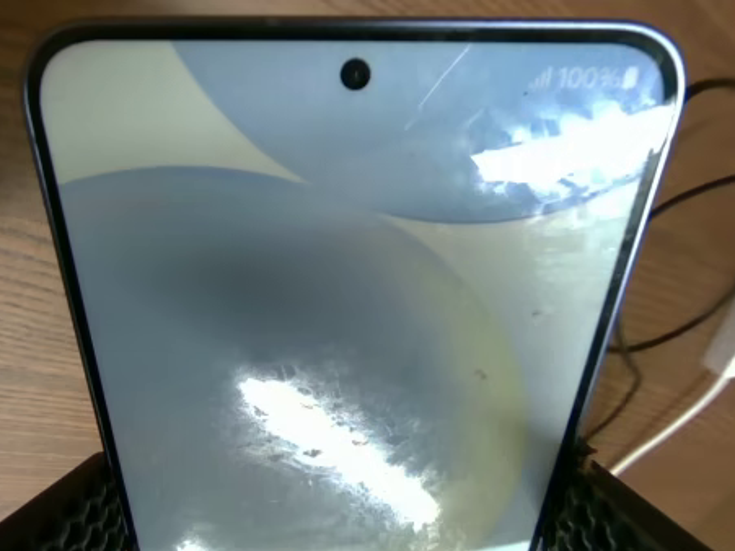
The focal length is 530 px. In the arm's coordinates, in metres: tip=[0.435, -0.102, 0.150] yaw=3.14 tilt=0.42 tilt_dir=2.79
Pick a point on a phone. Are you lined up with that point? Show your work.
Phone: pixel (347, 193)
Spot straight below the gripper: (308, 482)
Error right in the image ≈ 0.006 m
Error up in the image ≈ 0.055 m
Image right, in the arm's axes = (cos(yaw), sin(yaw)) = (cos(3.14), sin(3.14)) = (-1.000, 0.002)
Image up, in the arm's axes = (-sin(yaw), cos(yaw)) = (-0.002, -1.000)
Move = error right · image right + error up · image up = 0.006 · (-1.000, 0.002) + 0.055 · (-0.002, -1.000) = (-0.006, -0.055) m
Target = tip + move = (0.435, -0.102) + (-0.006, -0.055) = (0.429, -0.157) m
Distance to move = √((-0.006)² + (-0.055)²) = 0.055 m
Lined up (within 0.02 m)? 0.055 ≥ 0.02, so no
